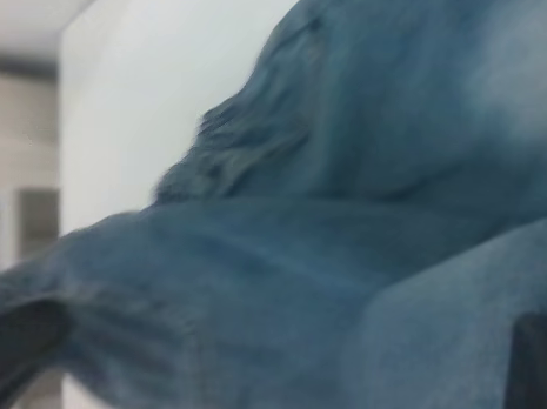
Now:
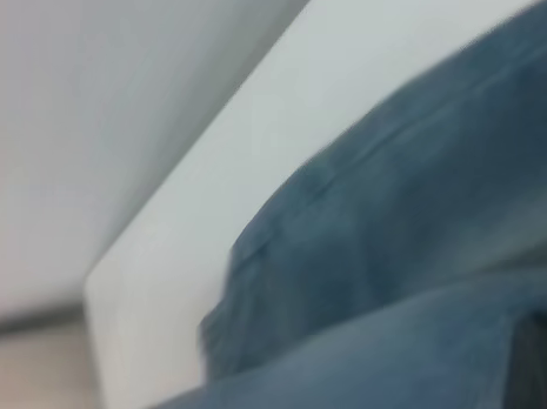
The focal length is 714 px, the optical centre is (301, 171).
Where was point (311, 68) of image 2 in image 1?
out of view
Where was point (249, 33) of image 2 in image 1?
out of view
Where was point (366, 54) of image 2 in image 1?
out of view
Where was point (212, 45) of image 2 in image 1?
out of view
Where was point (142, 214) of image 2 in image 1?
out of view
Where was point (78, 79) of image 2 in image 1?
out of view
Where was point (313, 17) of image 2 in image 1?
out of view
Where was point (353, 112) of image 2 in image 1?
out of view
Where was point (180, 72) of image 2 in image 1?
out of view
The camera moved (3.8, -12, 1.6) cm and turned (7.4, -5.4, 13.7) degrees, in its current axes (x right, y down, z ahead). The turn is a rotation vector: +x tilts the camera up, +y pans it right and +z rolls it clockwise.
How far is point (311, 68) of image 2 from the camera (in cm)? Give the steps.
Same point in image 1: out of view, so can't triangulate
Depth by eye ≈ 38.3 cm
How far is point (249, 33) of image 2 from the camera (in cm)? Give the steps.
Same point in image 1: out of view, so can't triangulate
Depth by eye ≈ 45.9 cm
